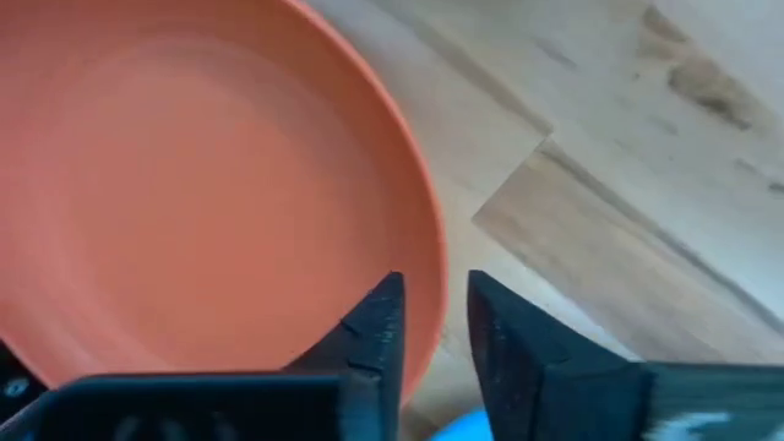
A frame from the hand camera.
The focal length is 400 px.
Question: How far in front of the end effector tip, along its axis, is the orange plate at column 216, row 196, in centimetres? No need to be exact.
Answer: 6

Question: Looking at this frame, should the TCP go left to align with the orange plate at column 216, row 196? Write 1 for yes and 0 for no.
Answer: 1

